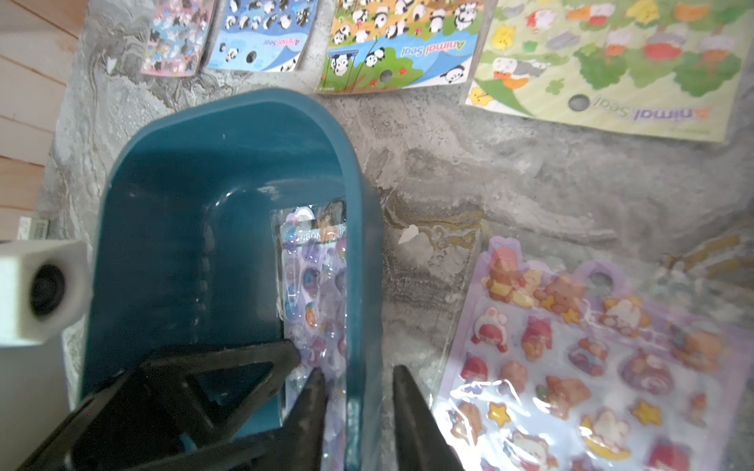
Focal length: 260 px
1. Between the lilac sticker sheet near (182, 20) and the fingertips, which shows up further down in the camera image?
In the camera image, the fingertips appear further down.
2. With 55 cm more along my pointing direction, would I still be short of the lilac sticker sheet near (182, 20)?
Nope
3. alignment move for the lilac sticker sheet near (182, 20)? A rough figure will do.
Move 17 cm left and 14 cm up to align with the lilac sticker sheet near (182, 20).
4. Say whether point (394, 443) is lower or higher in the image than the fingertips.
In the image, point (394, 443) appears lower than the fingertips.
